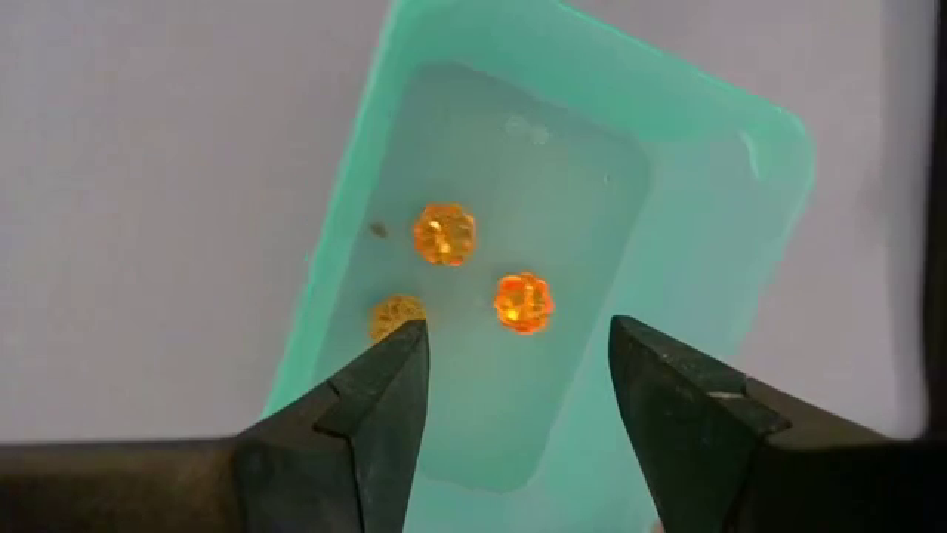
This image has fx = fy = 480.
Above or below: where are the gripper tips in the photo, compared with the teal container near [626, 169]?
below
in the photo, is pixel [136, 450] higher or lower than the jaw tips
lower
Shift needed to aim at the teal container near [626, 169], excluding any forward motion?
right: 5.2 cm, up: 2.4 cm
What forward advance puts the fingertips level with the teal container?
around 10.1 cm
